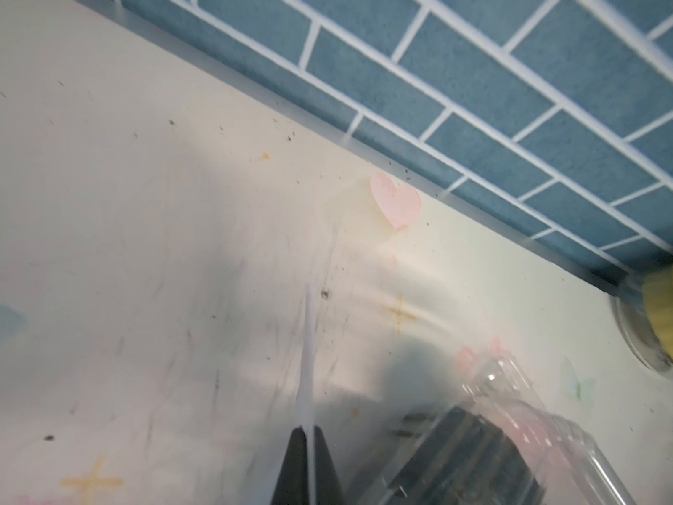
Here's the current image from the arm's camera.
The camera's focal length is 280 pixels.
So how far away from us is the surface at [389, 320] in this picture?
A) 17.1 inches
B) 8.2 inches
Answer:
B) 8.2 inches
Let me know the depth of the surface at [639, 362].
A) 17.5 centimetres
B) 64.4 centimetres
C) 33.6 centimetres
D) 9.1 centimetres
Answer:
C) 33.6 centimetres
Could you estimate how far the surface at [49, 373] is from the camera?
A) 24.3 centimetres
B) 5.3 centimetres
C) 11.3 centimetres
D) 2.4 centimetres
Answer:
C) 11.3 centimetres
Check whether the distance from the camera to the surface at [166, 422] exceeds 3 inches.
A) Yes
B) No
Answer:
A) Yes
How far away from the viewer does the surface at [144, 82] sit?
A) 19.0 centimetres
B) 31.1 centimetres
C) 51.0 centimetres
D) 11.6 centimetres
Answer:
A) 19.0 centimetres
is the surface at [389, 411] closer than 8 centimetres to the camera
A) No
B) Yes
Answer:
A) No
